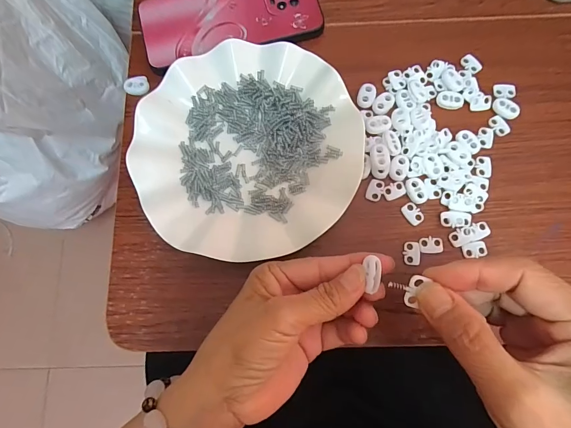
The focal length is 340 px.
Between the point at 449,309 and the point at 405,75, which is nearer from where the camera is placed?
the point at 449,309

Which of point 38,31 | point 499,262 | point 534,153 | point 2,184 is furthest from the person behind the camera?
point 2,184

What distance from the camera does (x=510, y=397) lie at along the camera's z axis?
0.489 ft

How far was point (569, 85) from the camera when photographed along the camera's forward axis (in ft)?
1.007

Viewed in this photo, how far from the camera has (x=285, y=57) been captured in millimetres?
298

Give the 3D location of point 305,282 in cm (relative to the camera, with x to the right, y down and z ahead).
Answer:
(1.3, 4.4, 22.0)

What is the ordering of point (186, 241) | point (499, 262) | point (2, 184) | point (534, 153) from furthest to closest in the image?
point (2, 184), point (534, 153), point (186, 241), point (499, 262)

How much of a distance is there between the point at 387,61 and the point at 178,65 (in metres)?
0.187

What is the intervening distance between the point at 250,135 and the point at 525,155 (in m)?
0.236

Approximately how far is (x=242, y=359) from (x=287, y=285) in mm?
57

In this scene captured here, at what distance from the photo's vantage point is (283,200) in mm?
282

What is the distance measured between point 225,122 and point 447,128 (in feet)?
0.634

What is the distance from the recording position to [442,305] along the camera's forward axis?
17.6 centimetres

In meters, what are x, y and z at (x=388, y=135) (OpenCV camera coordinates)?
(0.087, -0.067, 0.290)

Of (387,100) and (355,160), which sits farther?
(387,100)

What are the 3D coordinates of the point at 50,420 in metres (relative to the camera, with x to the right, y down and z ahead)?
(-0.496, 0.435, 0.722)

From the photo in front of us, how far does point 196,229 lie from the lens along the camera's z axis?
27.2cm

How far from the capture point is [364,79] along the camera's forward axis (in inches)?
12.12

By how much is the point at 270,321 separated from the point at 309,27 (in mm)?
267

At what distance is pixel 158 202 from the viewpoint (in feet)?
0.893

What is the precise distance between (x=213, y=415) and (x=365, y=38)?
326 millimetres

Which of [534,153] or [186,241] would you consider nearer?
[186,241]

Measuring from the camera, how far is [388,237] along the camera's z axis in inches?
11.06
